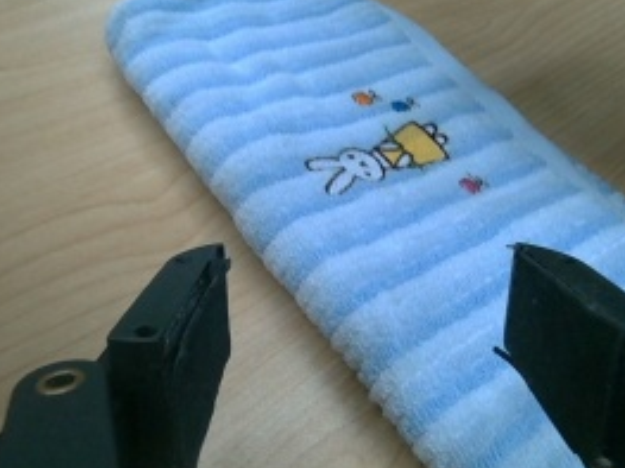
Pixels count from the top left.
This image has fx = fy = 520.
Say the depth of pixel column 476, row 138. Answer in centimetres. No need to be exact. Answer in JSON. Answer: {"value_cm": 21}
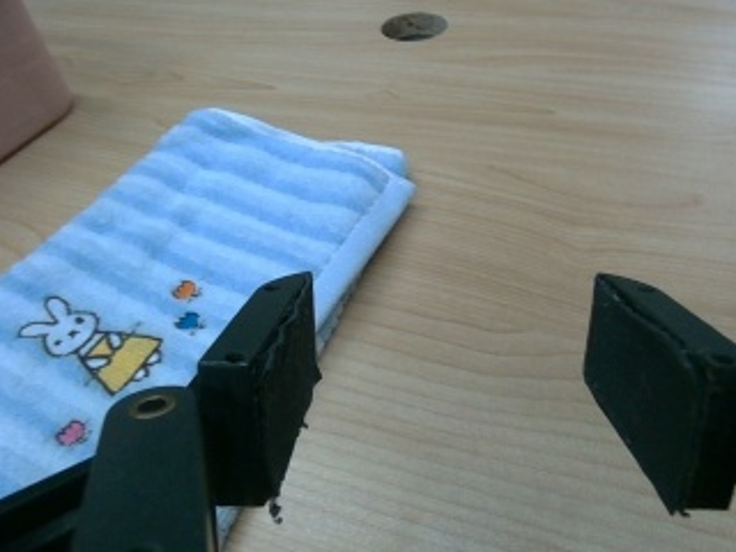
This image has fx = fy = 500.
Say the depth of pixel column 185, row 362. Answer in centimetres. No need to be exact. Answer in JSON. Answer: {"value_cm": 17}
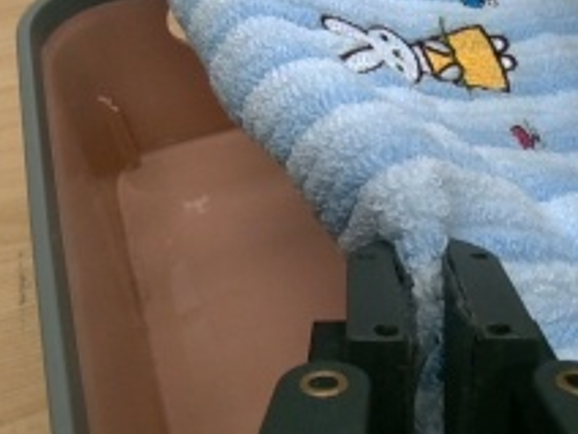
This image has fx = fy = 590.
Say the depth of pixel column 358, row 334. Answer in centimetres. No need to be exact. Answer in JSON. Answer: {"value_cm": 8}
